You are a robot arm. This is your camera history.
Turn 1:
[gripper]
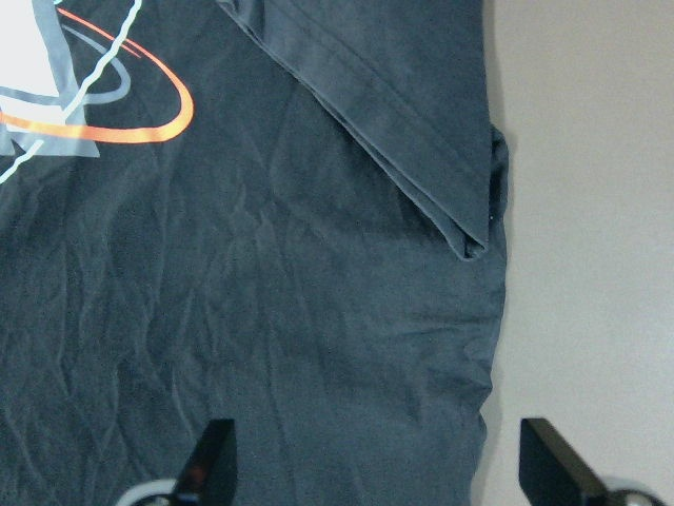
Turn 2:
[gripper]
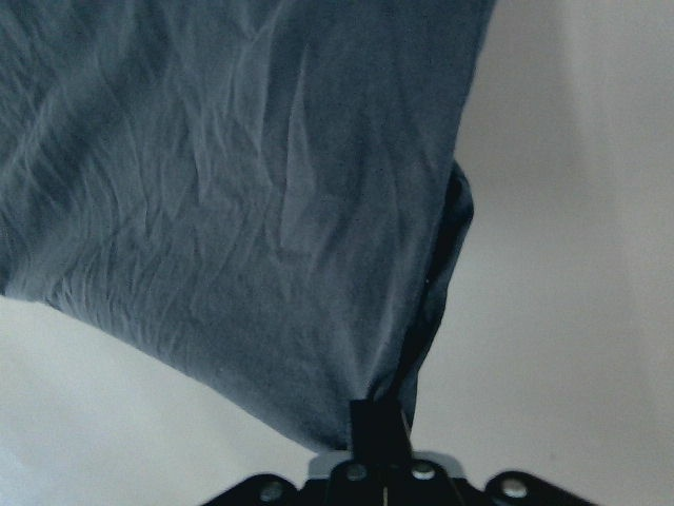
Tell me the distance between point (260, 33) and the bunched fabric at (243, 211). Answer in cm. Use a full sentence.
The vector from point (260, 33) to the bunched fabric at (243, 211) has a length of 7.2 cm.
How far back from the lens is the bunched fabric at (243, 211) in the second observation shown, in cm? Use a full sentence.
The z-distance from the camera to the bunched fabric at (243, 211) in the second observation shown is 21.1 cm.
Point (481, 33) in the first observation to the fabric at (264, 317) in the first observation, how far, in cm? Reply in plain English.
Straight-line distance, point (481, 33) in the first observation to the fabric at (264, 317) in the first observation: 17.5 cm.
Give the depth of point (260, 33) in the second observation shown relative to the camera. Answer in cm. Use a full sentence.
Looking through the camera, point (260, 33) in the second observation shown is about 19.3 cm away.
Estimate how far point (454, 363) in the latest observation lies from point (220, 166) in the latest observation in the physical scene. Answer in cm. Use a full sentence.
The Euclidean distance from point (220, 166) in the latest observation to point (454, 363) in the latest observation measures 16.0 cm.
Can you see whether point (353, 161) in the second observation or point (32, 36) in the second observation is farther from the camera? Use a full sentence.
Comparing point (32, 36) in the second observation and point (353, 161) in the second observation, the more distant object is point (32, 36) in the second observation.
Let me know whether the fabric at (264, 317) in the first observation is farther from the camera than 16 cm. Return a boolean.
true
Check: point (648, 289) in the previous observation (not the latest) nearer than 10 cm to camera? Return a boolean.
false
